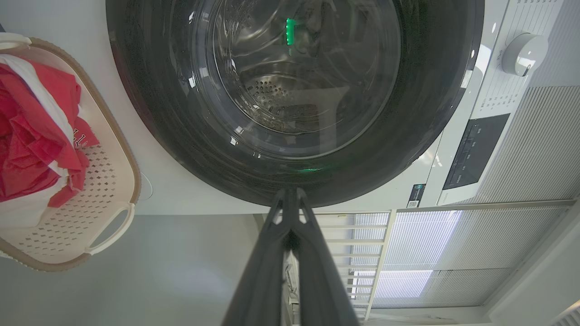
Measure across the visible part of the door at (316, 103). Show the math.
True span: about 48.8 cm
Endpoints: (132, 103), (457, 103)
Span in pixels = 457 - 132 = 325 px
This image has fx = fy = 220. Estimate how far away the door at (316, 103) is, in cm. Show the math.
Depth = focal length * true span / span in pixels = 220 * 48.8 / 325 = 33.0 cm
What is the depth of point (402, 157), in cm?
36.4
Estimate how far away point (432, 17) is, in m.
0.257
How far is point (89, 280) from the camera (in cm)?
46.8
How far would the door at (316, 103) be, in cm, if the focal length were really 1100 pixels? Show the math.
Depth = focal length * true span / span in pixels = 1100 * 48.8 / 325 = 165.2 cm
